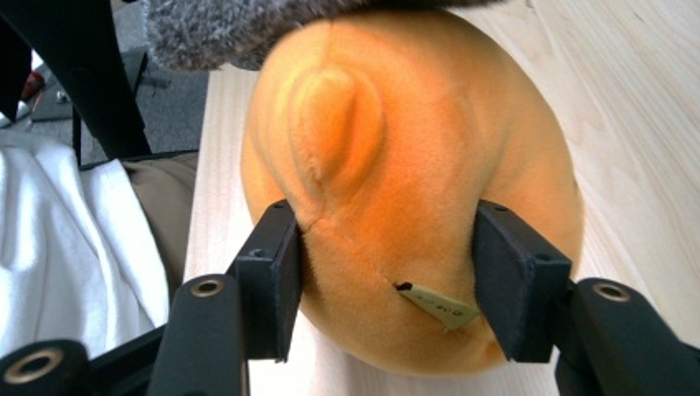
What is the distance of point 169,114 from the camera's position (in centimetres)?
115.7

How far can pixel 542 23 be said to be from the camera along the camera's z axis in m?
0.290

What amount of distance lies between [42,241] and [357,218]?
9.81 inches

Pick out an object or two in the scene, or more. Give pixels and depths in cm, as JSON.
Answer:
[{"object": "round orange plush toy", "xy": [413, 190], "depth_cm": 8.4}]

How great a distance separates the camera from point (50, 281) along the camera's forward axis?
22.4cm

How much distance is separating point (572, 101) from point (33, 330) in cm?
36.4

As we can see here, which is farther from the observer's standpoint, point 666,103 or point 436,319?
point 666,103

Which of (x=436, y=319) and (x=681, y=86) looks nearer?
(x=436, y=319)

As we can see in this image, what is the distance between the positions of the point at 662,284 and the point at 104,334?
32.4 centimetres

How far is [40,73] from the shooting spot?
123.5 cm

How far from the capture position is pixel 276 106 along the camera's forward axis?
10.1cm

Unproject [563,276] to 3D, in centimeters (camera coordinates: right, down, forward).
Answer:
(4.1, 1.5, 6.9)

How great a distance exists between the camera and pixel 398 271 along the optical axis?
88 millimetres

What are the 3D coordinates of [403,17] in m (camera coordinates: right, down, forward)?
(0.014, -0.046, 0.091)

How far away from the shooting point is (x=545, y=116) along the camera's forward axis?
0.358ft

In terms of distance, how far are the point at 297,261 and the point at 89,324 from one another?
223mm

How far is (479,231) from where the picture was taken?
0.293 ft

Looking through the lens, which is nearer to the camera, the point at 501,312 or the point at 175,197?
the point at 501,312
